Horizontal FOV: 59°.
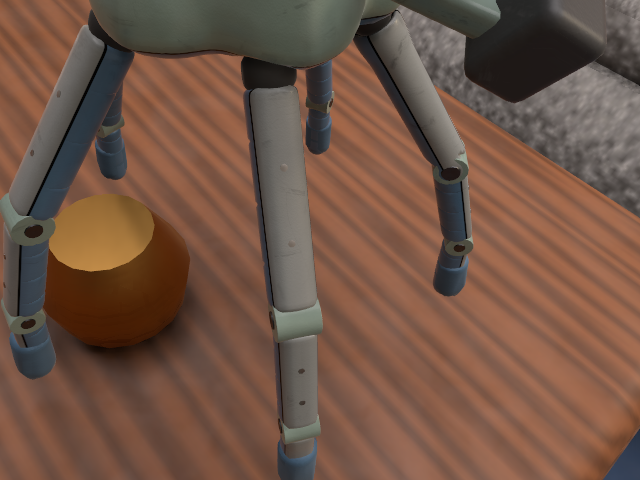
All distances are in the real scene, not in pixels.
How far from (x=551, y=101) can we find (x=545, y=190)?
21.8 centimetres

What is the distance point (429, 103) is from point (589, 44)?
0.08 metres

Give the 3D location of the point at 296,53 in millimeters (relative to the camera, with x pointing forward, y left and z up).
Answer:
(138, 6, 46)

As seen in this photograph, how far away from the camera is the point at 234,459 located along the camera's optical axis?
0.27m

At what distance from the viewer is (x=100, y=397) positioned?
0.29 meters

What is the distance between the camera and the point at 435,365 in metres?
0.32

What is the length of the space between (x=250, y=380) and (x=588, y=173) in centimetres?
43.9

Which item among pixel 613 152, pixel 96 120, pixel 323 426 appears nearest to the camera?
pixel 96 120

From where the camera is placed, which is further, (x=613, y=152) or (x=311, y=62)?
(x=613, y=152)

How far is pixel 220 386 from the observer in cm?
29.6

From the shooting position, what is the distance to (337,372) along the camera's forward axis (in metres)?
0.31

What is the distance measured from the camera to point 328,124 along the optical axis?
325 mm

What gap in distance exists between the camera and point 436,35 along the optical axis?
652 millimetres

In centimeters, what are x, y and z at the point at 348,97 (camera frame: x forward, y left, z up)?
(46.3, -2.3, 11.7)

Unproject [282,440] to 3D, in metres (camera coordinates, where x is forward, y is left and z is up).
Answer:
(0.201, 0.013, -0.071)

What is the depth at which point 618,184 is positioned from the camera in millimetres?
559

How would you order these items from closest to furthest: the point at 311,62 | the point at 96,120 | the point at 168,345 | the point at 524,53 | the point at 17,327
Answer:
the point at 524,53
the point at 311,62
the point at 96,120
the point at 17,327
the point at 168,345

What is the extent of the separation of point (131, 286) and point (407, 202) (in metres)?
0.20

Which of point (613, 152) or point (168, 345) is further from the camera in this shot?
point (613, 152)

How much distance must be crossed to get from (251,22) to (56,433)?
0.23 metres

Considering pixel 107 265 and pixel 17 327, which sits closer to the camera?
pixel 17 327

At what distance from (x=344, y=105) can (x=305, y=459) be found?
12.40 inches

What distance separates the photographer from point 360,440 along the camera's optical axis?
28.4cm
